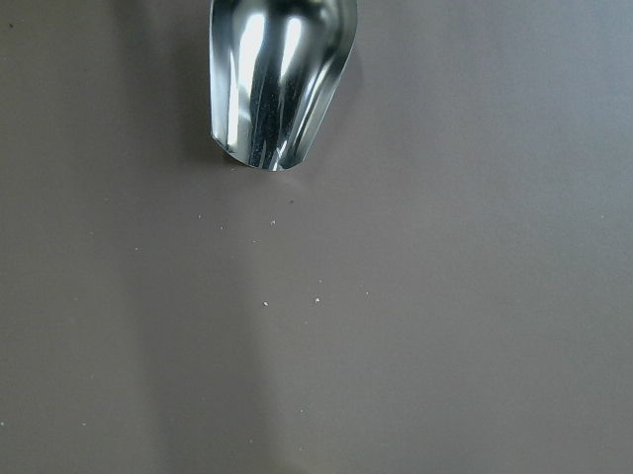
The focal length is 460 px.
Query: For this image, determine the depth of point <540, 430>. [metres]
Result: about 0.348 metres
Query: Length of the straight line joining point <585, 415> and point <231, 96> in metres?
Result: about 0.353 metres
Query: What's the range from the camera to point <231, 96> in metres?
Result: about 0.315 metres
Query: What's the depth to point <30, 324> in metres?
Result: about 0.351 metres
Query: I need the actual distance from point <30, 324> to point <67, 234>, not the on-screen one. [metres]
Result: about 0.076 metres
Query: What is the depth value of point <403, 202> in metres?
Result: about 0.340 metres
